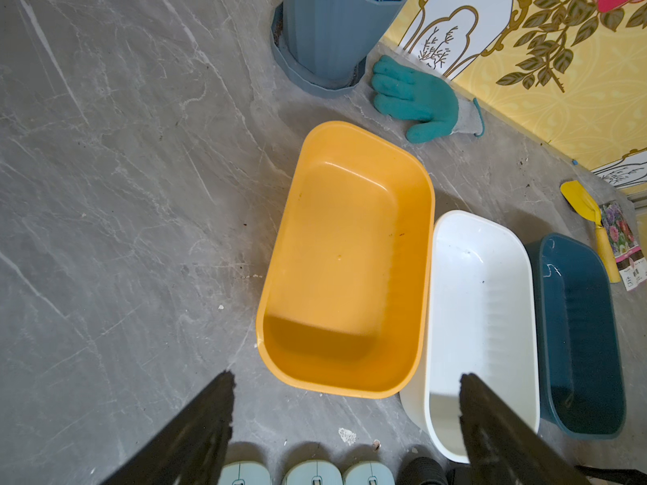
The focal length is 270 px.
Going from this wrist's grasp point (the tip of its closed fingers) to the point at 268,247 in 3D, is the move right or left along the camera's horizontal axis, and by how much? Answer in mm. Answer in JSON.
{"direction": "left", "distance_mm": 66}

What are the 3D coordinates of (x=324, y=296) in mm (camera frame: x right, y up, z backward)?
(3, -56, -307)

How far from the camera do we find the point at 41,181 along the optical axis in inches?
9.82

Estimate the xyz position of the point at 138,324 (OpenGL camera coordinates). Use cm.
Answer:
(-16.0, -6.7, -25.2)

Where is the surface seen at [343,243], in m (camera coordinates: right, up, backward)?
(0.026, -0.001, -0.326)

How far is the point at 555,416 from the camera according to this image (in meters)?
0.30

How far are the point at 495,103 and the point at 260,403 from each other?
2.016ft

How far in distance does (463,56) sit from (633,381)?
63.7 cm

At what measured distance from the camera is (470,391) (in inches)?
3.23

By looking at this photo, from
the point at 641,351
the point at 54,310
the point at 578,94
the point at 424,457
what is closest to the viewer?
the point at 54,310

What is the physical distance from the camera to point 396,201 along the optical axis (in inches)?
13.97

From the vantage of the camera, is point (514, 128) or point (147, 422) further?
point (514, 128)

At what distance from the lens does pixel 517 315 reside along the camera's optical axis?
340 mm

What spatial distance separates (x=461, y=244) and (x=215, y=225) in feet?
1.07

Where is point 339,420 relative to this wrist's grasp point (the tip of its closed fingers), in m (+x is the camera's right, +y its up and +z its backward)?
(0.011, -0.127, -0.193)

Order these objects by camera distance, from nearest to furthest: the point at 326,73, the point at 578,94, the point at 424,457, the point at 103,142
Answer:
the point at 103,142 < the point at 424,457 < the point at 326,73 < the point at 578,94

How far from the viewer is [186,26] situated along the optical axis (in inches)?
12.57

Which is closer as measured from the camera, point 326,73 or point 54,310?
point 54,310

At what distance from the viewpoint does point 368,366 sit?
11.50 inches

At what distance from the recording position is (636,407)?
0.45 metres

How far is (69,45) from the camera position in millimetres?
276

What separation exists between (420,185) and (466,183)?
0.16 meters

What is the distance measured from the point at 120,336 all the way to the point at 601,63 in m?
0.73

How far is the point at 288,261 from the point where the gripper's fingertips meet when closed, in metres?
0.21

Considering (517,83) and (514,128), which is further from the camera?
(514,128)

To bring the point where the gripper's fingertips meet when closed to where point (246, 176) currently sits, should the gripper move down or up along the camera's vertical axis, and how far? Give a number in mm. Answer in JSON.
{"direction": "up", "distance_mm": 117}

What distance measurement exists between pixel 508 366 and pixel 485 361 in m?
0.03
